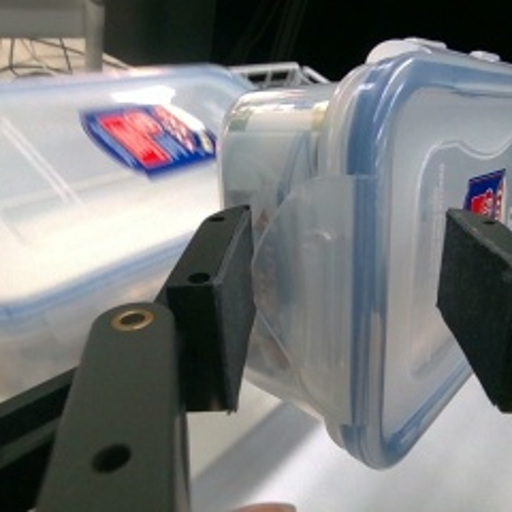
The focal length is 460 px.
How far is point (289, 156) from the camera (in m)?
0.115
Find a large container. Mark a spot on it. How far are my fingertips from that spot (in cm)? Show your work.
Where the fingertips would meet: pixel (359, 264), depth ≈ 11.2 cm
Large container: pixel (404, 144), depth ≈ 10.8 cm
Forward = object depth − fingertip depth = 10.8 − 11.2 = -0.4 cm
Right of the fingertips ≈ 1.0 cm
Down from the fingertips ≈ -2.8 cm
Total distance = √(forward² + right² + down²) = √((-0.4)² + 1.0² + (-2.8)²) = 3.0 cm
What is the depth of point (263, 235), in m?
0.130
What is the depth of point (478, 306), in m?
0.095
